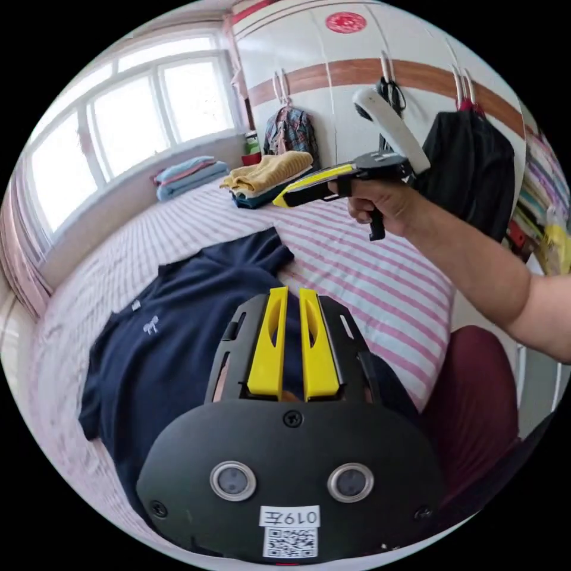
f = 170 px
| camera-to-spot at pixel x=213, y=284 distance | 0.29 m |
| farther one between the spot at pixel x=407, y=301 and the spot at pixel x=182, y=256 | the spot at pixel x=182, y=256 |
| depth at the spot at pixel x=294, y=168 | 0.50 m |
| farther object (the spot at pixel x=148, y=206 | the spot at pixel x=345, y=414) | the spot at pixel x=148, y=206 |
| Euclidean distance the spot at pixel x=407, y=301 to the spot at pixel x=213, y=284 | 0.33 m |
